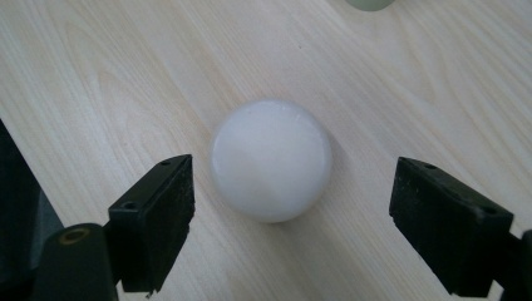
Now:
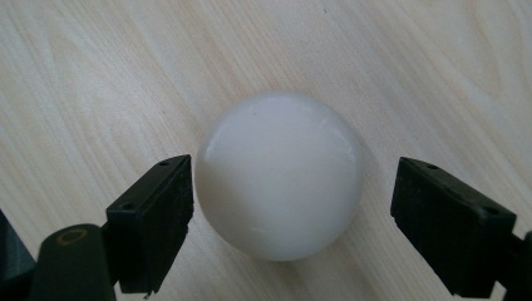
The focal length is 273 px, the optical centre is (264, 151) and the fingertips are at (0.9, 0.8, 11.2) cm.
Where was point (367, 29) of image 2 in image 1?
[331, 58]
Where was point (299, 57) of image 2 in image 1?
[282, 79]
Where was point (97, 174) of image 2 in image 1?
[128, 172]
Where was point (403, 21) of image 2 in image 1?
[357, 52]
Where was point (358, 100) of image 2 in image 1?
[328, 109]
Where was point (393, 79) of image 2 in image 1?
[353, 93]
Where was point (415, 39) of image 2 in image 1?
[367, 64]
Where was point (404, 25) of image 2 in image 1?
[358, 55]
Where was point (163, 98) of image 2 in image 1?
[181, 113]
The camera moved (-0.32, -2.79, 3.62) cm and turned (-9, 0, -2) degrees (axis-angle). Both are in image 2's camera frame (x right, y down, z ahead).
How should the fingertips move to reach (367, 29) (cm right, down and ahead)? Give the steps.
Same point in image 1: (331, 58)
Lens distortion: small
Corrected for the turn = (331, 58) rotated by (9, 0, 2) degrees = (340, 10)
Parallax in x = 340 - 367 = -27 px
Pixels from centre = 340 - 264 = 76 px
Depth = (focal length × move right - pixels from centre × move ahead) / parallax = (273 × (-0.32) - 76 × 3.62) / (-27) = (-87.36 - 275.12) / (-27) = -362.48 / (-27) = 13.4 cm
Right of the camera = (x - centre x) × depth / focal length = (367 - 264) × 13.4 / 273 = 5.1 cm
Down from the camera = (y - centre y) × depth / focal length = (29 - 151) × 13.4 / 273 = -6.0 cm
From the fingertips = (right, down, depth) - fingertips = (5.1, -6.0, 13.4) - (0.9, 0.8, 11.2) = (4.2, -6.8, 2.2) cm
Would closing now pinch that exact spot? no
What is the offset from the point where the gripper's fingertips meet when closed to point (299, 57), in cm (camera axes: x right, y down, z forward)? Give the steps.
Same point in image 1: (282, 79)
Lens distortion: small
Corrected for the turn = (282, 79) rotated by (9, 0, 2) degrees = (286, 31)
Parallax in y = 31 - 57 = -26 px
Pixels from centre = 31 - 151 = -120 px
Depth = (focal length × move down - pixels from centre × move ahead) / parallax = (273 × (-2.79) - (-120) × 3.62) / (-26) = (-761.67 - (-434.4)) / (-26) = -327.27 / (-26) = 12.6 cm
Right of the camera = (x - centre x) × depth / focal length = (299 - 264) × 12.6 / 273 = 1.6 cm
Down from the camera = (y - centre y) × depth / focal length = (57 - 151) × 12.6 / 273 = -4.3 cm
From the fingertips = (right, down, depth) - fingertips = (1.6, -4.3, 12.6) - (0.9, 0.8, 11.2) = (0.7, -5.1, 1.4) cm
Would closing now pinch that exact spot? no
